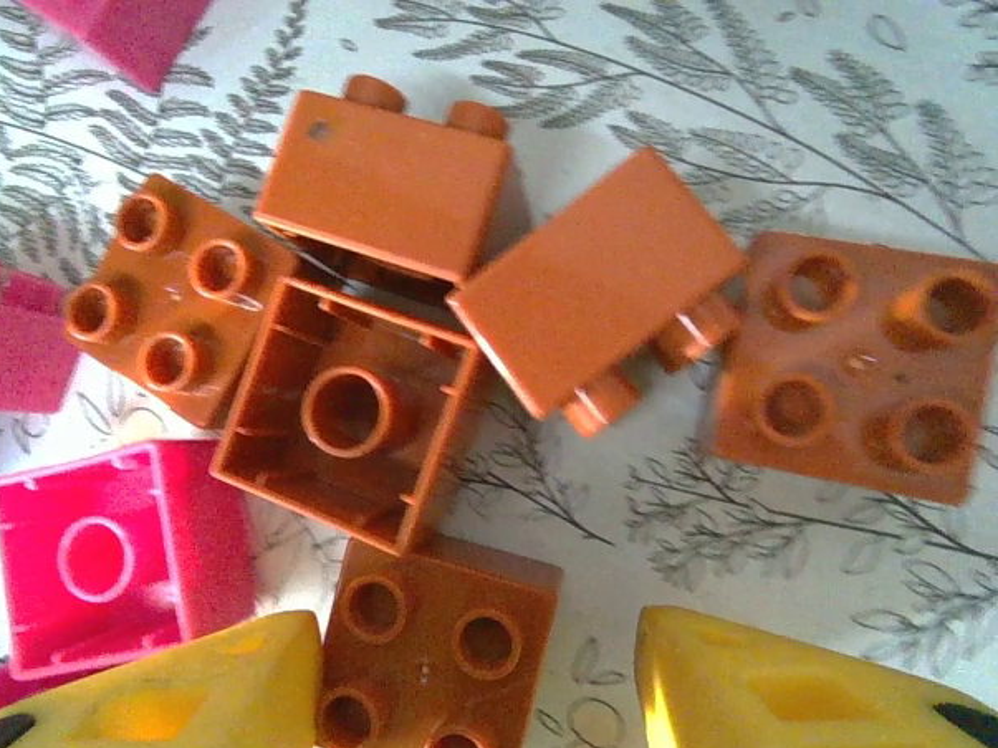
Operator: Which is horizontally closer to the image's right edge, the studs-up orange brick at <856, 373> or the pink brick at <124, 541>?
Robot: the studs-up orange brick
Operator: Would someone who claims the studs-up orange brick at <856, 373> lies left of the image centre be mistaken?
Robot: yes
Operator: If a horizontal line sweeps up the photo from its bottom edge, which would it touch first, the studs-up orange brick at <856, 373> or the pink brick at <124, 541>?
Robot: the pink brick
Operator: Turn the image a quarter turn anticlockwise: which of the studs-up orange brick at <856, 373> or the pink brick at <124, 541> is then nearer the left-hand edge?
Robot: the studs-up orange brick
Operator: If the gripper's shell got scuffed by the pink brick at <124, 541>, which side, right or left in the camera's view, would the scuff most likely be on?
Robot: left
